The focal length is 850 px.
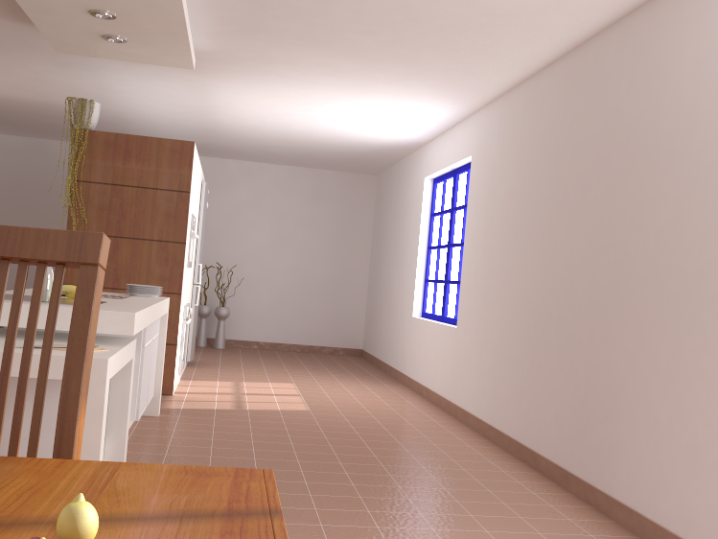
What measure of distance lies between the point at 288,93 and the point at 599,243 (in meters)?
3.40

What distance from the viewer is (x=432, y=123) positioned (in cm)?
767

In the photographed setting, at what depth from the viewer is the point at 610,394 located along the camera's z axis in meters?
4.15

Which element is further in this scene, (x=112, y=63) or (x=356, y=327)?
(x=356, y=327)

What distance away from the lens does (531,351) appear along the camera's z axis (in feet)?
17.3

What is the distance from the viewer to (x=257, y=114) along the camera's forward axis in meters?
8.03

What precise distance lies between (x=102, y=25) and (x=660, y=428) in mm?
3718

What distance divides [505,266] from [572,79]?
144 centimetres

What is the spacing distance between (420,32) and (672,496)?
291cm

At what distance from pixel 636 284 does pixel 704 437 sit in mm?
903

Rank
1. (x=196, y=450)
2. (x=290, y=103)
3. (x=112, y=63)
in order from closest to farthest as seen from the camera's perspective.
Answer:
(x=196, y=450) → (x=112, y=63) → (x=290, y=103)

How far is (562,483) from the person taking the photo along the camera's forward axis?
459 cm

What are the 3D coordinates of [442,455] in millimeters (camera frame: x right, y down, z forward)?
(514, 1142, 5203)

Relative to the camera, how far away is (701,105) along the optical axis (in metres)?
3.57

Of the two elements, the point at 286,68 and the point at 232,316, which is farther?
the point at 232,316

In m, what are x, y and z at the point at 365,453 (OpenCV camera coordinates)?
(0.04, 1.10, 5.07)

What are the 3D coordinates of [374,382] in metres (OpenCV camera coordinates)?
(0.16, 1.16, 8.75)

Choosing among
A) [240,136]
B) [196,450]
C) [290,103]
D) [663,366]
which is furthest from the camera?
[240,136]

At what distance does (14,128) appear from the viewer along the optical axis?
10.3m

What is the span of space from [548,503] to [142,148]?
13.6 ft

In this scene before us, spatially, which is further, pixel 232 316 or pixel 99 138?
pixel 232 316

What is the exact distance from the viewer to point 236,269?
450 inches

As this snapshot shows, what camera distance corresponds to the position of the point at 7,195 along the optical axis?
10989 millimetres
